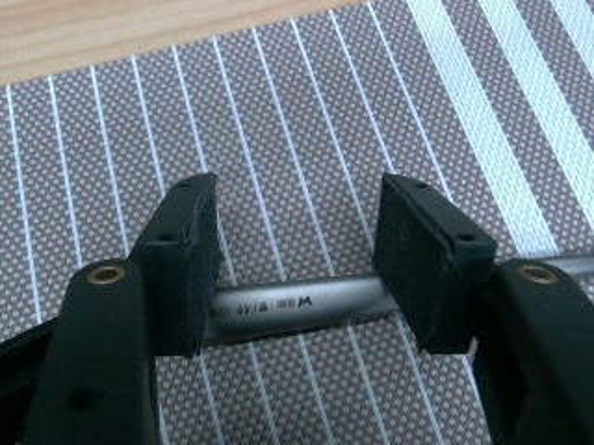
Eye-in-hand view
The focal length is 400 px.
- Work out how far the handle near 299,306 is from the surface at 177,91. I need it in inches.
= 2.9
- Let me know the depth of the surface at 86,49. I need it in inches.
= 4.7
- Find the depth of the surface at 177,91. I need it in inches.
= 4.7
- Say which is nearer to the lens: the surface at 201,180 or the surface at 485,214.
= surface at 201,180
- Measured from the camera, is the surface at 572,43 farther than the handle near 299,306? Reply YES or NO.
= YES.
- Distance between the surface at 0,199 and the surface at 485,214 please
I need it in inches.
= 5.3
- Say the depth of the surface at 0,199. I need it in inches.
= 4.2
